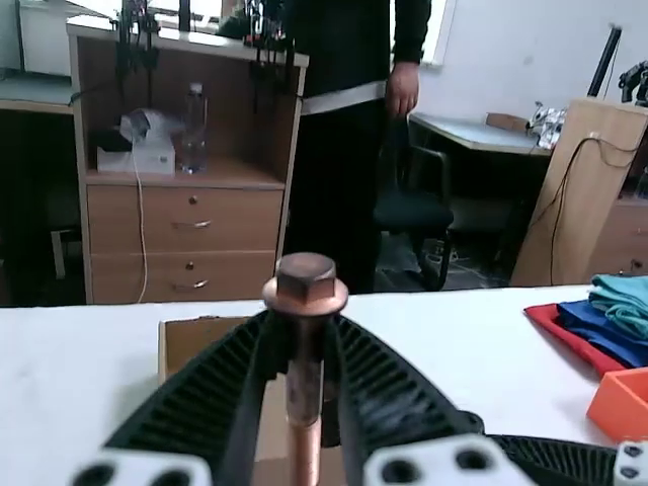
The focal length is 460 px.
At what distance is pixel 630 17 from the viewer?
241.5cm

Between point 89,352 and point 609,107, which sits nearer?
point 89,352

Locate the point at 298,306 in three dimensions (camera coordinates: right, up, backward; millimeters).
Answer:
(-7, -16, -118)

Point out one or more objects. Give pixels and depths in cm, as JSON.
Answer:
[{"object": "bolt", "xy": [304, 289], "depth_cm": 11.7}]

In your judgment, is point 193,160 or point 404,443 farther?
point 193,160

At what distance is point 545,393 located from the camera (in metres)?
0.457

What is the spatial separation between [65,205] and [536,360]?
1468mm

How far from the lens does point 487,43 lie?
2279mm

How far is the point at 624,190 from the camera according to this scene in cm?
171.4

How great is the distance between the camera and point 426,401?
3.55 inches

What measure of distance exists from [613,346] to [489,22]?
2.168 metres

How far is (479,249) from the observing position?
8.206ft

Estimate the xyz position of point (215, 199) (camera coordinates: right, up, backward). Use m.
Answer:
(-0.269, 0.105, -1.128)

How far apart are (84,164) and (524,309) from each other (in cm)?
89.9

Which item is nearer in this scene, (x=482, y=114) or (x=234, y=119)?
(x=234, y=119)

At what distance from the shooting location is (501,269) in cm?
228.1

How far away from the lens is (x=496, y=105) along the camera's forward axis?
2.422m

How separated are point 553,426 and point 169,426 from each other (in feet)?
1.411
